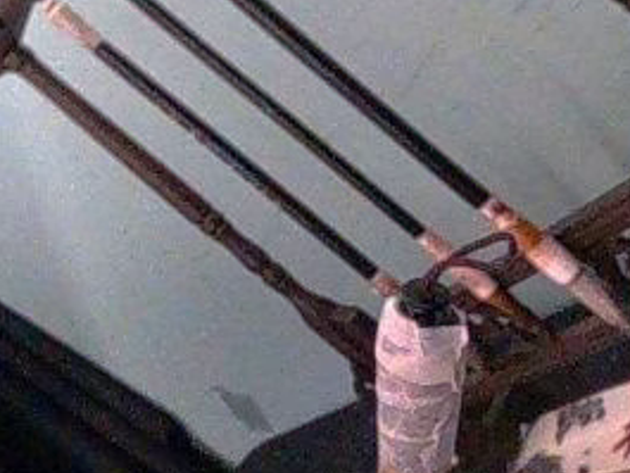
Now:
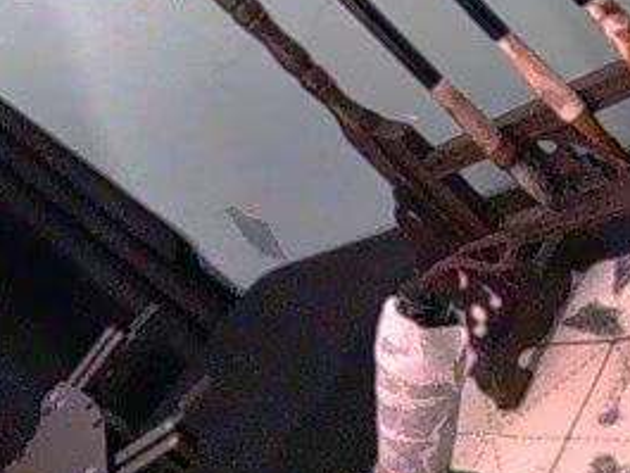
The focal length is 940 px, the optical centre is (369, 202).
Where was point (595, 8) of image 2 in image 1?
[488, 209]
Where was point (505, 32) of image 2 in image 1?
[423, 230]
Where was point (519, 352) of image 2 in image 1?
out of view
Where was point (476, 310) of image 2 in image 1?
hidden
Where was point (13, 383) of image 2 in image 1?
out of view
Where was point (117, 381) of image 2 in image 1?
out of view
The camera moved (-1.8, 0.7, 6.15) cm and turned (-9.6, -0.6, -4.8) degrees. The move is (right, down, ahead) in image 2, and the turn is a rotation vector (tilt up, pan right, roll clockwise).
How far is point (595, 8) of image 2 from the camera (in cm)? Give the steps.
In image 1: (488, 209)
Lens distortion: small
Corrected for the turn = (488, 209) rotated by (9.6, 0.6, 4.8) degrees = (505, 61)
Parallax in x = 505 - 595 = -90 px
Pixels from centre = 505 - 369 = 136 px
Depth = (focal length * move right - pixels from centre * move ahead) / parallax = (940 * (-1.8) - 136 * 6.15) / (-90) = (-1692 - 836.4) / (-90) = -2528.4 / (-90) = 28.1 cm
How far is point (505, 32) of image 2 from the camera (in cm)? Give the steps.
In image 1: (423, 230)
Lens distortion: small
Corrected for the turn = (423, 230) rotated by (9.6, 0.6, 4.8) degrees = (437, 77)
Parallax in x = 437 - 505 = -68 px
Pixels from centre = 437 - 369 = 68 px
Depth = (focal length * move right - pixels from centre * move ahead) / parallax = (940 * (-1.8) - 68 * 6.15) / (-68) = (-1692 - 418.2) / (-68) = -2110.2 / (-68) = 31.0 cm
